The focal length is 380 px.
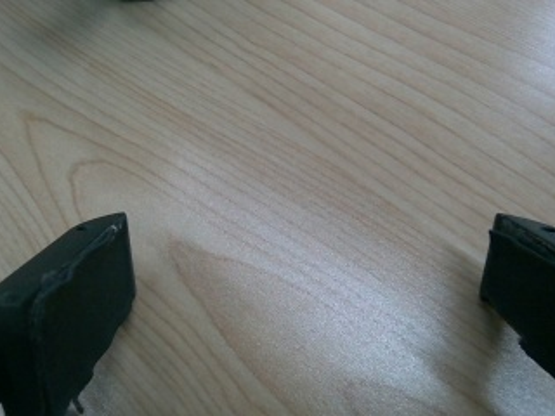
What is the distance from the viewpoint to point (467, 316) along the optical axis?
9.6 cm

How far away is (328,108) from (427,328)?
2.94 inches

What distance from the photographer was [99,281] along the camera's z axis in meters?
0.073

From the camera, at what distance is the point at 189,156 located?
118 mm

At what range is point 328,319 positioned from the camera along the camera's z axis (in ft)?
0.314

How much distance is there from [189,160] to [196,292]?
0.138 feet

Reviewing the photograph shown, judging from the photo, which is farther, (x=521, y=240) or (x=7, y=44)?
(x=7, y=44)

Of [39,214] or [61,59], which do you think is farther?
[61,59]

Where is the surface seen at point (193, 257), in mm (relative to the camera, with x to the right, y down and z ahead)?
(-23, 14, 103)

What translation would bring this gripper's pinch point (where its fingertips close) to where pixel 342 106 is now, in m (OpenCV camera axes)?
(0.014, -0.043, 0.015)

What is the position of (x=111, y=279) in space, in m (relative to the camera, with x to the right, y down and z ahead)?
(-0.034, 0.015, 0.077)

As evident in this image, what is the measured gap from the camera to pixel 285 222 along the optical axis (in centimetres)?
10.8

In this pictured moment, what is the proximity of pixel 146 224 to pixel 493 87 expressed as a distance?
0.125 m

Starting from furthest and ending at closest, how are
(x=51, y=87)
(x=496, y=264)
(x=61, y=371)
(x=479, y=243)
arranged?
(x=51, y=87) → (x=479, y=243) → (x=496, y=264) → (x=61, y=371)

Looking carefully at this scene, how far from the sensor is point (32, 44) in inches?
5.58

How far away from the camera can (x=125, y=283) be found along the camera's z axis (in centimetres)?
8.4

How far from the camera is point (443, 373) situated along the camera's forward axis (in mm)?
90

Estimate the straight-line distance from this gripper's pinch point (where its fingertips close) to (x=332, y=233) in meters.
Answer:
0.010

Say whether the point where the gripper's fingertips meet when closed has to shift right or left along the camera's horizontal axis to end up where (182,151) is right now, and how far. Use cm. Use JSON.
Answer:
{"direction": "left", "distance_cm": 3.7}

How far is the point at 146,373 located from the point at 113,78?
10.0 cm

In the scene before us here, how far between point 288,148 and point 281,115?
0.014m

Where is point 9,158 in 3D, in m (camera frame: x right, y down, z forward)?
(-0.085, -0.016, 0.118)

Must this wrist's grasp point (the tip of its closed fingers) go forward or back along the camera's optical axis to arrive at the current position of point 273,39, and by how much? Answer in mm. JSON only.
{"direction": "forward", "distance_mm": 30}

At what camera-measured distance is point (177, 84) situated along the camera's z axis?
0.132 metres

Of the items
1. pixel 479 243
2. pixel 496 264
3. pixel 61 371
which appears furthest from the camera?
pixel 479 243
